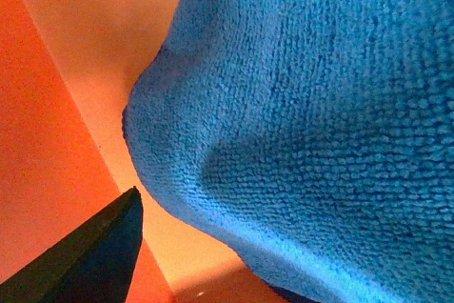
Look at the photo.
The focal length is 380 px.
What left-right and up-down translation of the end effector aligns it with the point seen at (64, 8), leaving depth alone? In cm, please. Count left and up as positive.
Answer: [11.0, 2.2]
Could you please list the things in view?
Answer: I can see a blue textured cloth, an orange surface and part of a dark object at the edge.
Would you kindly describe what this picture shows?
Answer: It is a close-up of a blue, textured cloth resting on an orange surface, with a dark object partly visible at the lower left edge.
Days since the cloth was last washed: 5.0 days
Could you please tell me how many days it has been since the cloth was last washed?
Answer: 5.0 days
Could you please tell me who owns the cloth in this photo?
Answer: I'm sorry, but the photo doesn't show who owns the cloth.
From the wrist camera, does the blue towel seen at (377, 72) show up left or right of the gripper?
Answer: right
